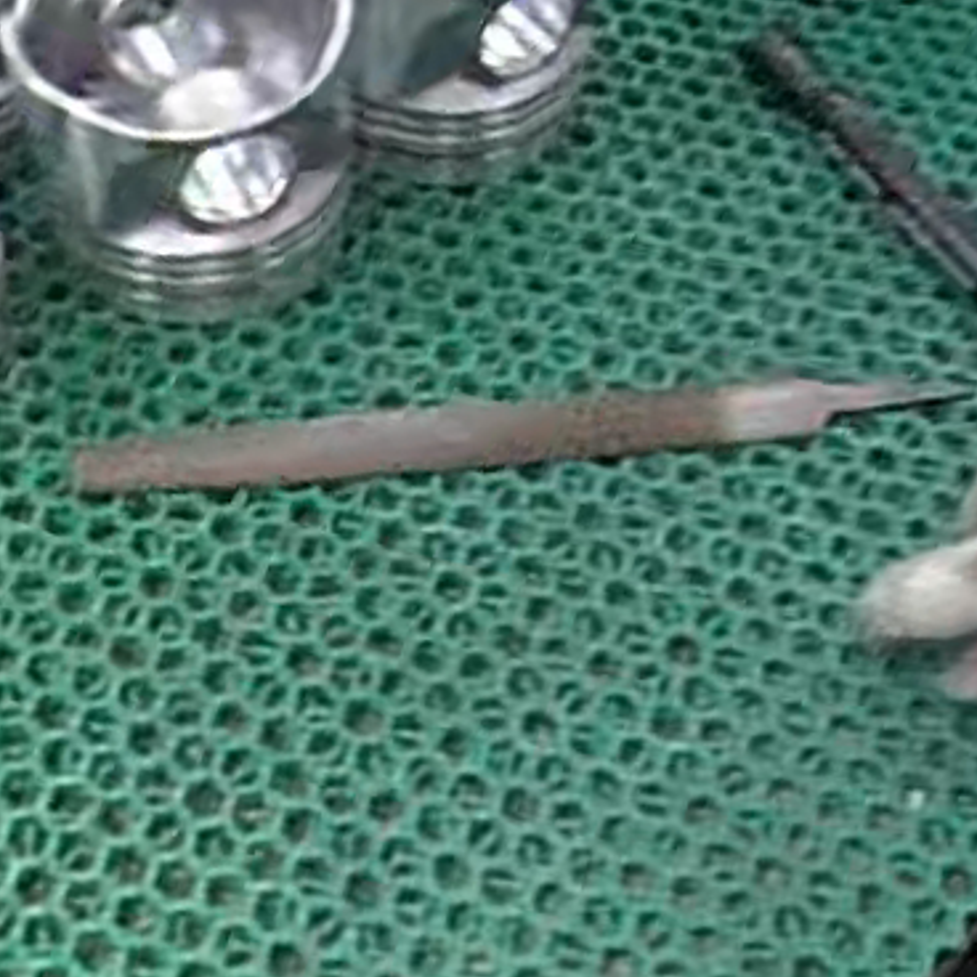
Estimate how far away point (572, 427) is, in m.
0.42
